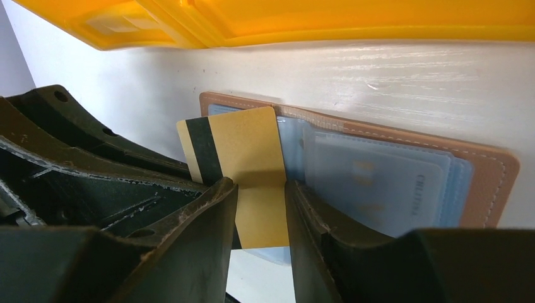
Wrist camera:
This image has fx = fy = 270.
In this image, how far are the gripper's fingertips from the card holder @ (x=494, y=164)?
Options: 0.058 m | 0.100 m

0.100 m

